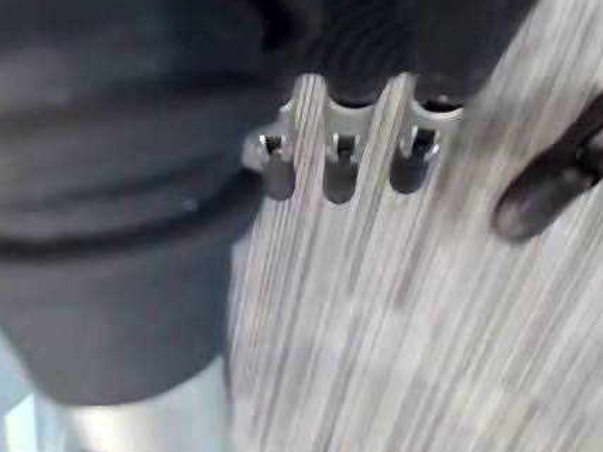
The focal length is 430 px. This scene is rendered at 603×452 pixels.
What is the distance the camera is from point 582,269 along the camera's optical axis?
503 millimetres

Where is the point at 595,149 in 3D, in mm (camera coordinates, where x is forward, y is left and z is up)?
(401, -288, 76)

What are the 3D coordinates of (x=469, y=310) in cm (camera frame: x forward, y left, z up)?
(54.5, -22.3, -11.2)

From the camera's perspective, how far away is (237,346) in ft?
2.073

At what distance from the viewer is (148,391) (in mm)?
58

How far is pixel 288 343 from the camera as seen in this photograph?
61.2 centimetres

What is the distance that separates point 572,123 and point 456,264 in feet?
0.680

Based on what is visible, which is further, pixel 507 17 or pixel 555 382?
pixel 555 382

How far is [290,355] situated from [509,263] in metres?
0.329

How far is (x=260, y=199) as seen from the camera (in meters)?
0.066

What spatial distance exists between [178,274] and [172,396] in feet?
0.060

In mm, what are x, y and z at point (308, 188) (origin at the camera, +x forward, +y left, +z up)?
(538, -9, 46)

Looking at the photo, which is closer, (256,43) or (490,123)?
(256,43)

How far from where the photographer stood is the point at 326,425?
64.5 centimetres

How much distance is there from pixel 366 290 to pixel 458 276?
121mm

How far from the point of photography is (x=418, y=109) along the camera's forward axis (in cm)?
12.4

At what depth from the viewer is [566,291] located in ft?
1.687

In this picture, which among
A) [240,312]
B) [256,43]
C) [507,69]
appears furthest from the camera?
[240,312]

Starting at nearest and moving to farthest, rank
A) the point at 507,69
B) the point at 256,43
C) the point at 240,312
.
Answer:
the point at 256,43 → the point at 507,69 → the point at 240,312

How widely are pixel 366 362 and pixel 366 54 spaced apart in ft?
1.909

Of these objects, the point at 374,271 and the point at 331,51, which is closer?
the point at 331,51

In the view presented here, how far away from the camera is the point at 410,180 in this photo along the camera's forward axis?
6.93 inches

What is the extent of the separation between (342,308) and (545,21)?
408 mm
